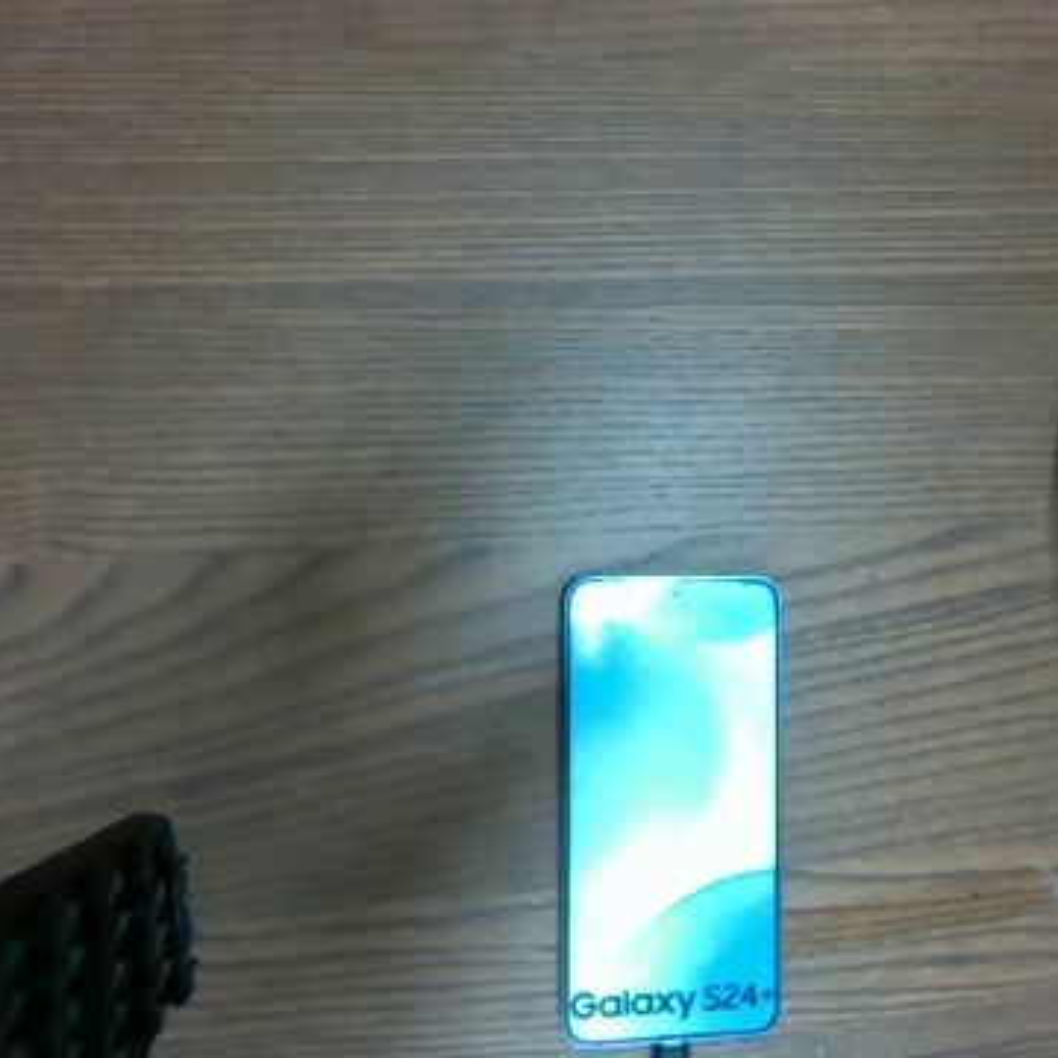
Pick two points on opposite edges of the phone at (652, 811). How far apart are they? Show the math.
Real size ≈ 7.3 cm
Endpoints: (565, 811), (777, 811)
Size in pixels = 777 − 565 = 212 px
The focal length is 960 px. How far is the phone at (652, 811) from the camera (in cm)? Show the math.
Distance = focal length × real size / size in pixels = 960 × 7.3 / 212 = 33.1 cm
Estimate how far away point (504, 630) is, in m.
0.329
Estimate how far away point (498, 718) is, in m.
0.327
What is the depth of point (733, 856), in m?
0.330
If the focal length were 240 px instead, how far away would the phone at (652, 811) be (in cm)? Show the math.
Distance = focal length × real size / size in pixels = 240 × 7.3 / 212 = 8.3 cm
